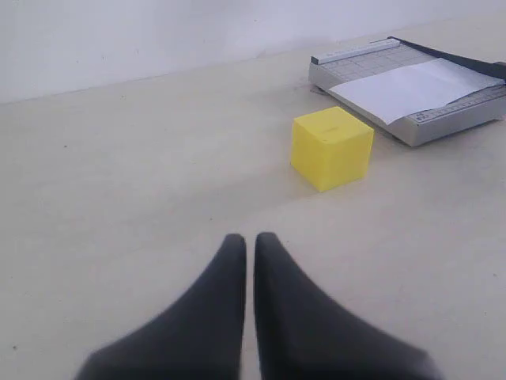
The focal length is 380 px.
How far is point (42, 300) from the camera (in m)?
0.302
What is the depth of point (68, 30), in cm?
55.8
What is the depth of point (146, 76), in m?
0.644
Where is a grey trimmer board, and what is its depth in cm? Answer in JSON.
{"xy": [427, 127], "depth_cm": 44.7}
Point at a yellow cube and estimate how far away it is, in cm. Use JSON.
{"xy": [332, 147], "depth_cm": 37.0}
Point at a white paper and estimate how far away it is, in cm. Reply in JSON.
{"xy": [415, 85], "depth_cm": 51.6}
